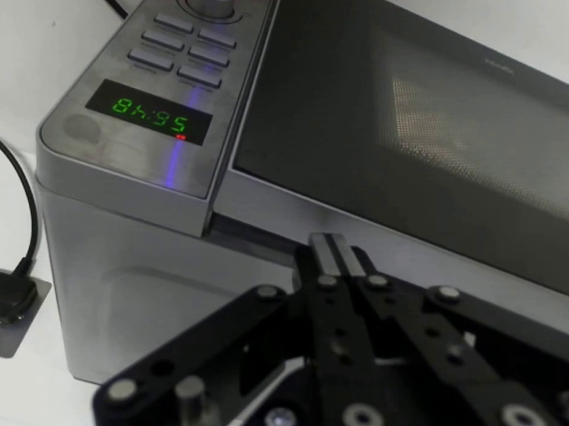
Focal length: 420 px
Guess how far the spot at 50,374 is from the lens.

Roughly 38.9 cm.

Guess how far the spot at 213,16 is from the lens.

Roughly 26.6 cm.

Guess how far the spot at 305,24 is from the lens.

Roughly 26.9 cm.

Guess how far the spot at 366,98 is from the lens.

Roughly 23.7 cm.

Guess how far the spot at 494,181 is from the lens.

Roughly 23.1 cm.

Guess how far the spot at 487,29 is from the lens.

Roughly 36.1 cm.

